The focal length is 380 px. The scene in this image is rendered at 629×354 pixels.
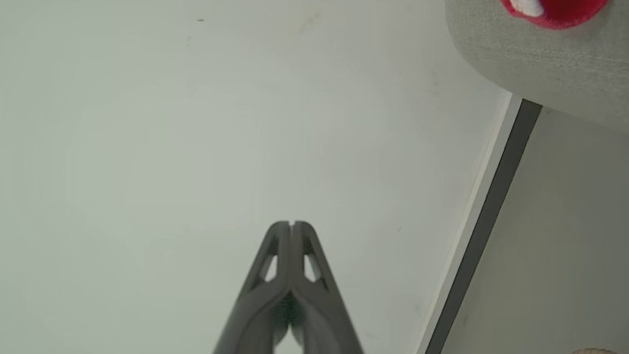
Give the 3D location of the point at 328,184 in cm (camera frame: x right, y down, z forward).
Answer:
(2.3, 1.4, 69.5)

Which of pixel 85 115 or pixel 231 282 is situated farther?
pixel 231 282

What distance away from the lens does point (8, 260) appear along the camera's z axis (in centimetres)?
66.7

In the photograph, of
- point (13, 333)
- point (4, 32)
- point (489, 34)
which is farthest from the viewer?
point (13, 333)

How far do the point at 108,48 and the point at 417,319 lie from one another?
81.2cm

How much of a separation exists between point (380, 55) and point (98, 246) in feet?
2.027

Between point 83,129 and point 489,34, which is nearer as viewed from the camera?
point 489,34

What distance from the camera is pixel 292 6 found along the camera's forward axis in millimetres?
578

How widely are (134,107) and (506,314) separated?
0.769 metres

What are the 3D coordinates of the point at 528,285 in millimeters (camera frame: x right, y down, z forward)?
(384, 195, 668)

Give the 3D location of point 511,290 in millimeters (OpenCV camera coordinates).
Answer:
(372, 216, 706)

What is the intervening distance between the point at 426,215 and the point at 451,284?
0.608 ft

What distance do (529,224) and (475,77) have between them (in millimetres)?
284

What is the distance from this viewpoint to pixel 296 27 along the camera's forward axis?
0.590 m

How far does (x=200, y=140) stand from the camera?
637 millimetres

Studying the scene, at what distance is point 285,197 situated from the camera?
69.4 cm

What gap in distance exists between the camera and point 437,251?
0.781m

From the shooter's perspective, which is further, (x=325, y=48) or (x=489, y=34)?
(x=325, y=48)

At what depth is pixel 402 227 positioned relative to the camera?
29.51 inches

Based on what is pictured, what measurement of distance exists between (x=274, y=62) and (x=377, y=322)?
0.603m

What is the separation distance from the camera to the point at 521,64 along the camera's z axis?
0.288 meters

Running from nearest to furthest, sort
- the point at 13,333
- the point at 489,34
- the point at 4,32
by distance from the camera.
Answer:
the point at 489,34, the point at 4,32, the point at 13,333

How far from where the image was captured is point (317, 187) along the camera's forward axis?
69.5 centimetres
